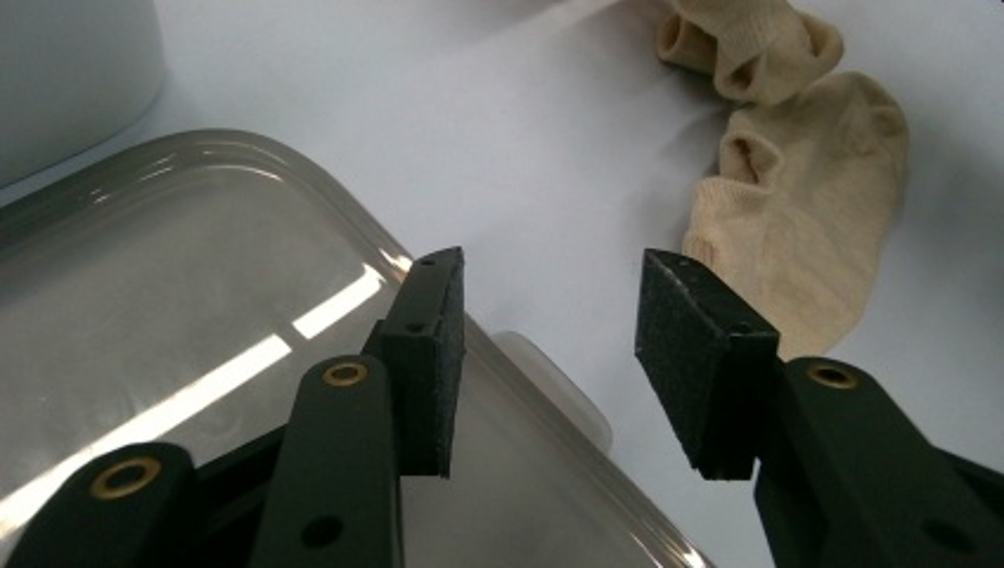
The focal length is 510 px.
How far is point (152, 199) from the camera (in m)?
0.128
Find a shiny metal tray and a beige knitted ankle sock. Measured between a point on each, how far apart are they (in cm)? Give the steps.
Shiny metal tray: at (204, 270), depth ≈ 12.5 cm
Beige knitted ankle sock: at (773, 48), depth ≈ 18.3 cm
Gap across the image ≈ 18.9 cm
Depth gap = 18.3 - 12.5 = 5.8 cm
Total distance = √(gap across the image² + depth gap²) = √(18.9² + 5.8²) = 19.8 cm
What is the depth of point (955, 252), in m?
0.221
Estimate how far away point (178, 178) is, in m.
0.132
